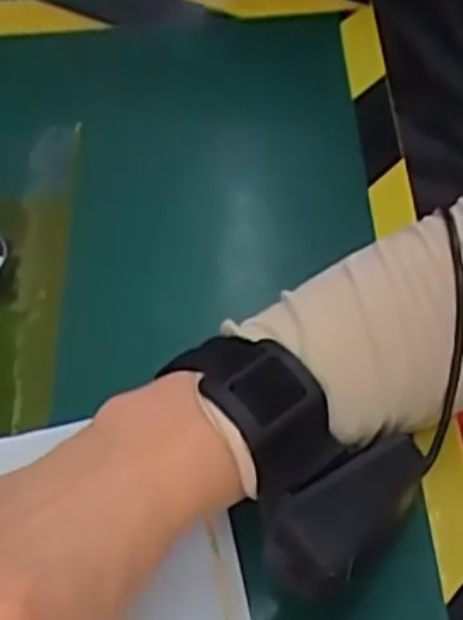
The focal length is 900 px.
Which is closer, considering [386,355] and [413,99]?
[386,355]

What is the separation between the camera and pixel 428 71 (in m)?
0.75

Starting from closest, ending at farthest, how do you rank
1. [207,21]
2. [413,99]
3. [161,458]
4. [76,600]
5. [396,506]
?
[76,600] → [161,458] → [396,506] → [207,21] → [413,99]

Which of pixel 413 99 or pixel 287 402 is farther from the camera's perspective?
pixel 413 99

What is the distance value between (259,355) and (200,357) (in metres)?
0.02

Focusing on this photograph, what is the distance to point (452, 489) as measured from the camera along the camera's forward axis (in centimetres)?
36.5

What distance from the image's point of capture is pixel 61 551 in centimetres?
25.8

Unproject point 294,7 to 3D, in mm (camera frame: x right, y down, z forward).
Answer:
(42, -196, 616)

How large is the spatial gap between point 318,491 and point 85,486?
0.08m

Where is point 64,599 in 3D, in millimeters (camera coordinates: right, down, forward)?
(-48, 82, 252)

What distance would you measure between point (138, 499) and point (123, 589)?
28 mm

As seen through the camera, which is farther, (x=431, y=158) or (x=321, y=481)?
(x=431, y=158)

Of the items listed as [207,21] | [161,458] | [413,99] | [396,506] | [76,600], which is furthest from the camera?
[413,99]

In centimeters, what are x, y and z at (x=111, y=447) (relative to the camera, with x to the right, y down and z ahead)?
(-3.9, 4.5, 29.3)

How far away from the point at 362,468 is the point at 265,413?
4.2 centimetres

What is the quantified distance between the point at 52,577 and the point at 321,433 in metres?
0.11

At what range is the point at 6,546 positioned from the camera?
256mm

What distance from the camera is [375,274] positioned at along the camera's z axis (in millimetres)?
346

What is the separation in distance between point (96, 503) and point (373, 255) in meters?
0.15

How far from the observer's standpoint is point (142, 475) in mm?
283

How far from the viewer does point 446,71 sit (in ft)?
2.49

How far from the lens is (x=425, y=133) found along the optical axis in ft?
2.55

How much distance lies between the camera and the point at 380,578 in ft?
1.08
